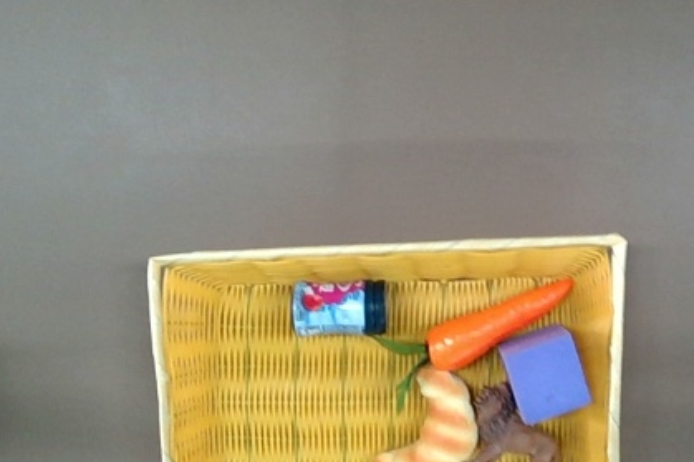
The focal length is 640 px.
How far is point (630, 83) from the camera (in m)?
0.574
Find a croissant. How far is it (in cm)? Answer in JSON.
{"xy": [431, 436], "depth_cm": 56.7}
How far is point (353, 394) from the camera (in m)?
0.591
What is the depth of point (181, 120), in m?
0.570
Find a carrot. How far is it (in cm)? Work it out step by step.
Location: (499, 327)
Edge pixels: (429, 354), (559, 304)
Apparent span = √((559 − 429)² + (354 − 304)²) = 139 px
Real span ≈ 12.3 cm
Distance = focal length × real span / apparent span = 640 × 12.3 / 139 = 56.6 cm
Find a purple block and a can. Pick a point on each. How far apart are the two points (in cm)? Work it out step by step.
Purple block: pixel (545, 373), depth ≈ 54.2 cm
Can: pixel (338, 307), depth ≈ 53.6 cm
Offset in the image plane ≈ 18.3 cm
Depth offset = 54.2 − 53.6 = 0.6 cm
Distance = √(offset in the image plane² + depth offset²) = √(18.3² + 0.6²) = 18.3 cm
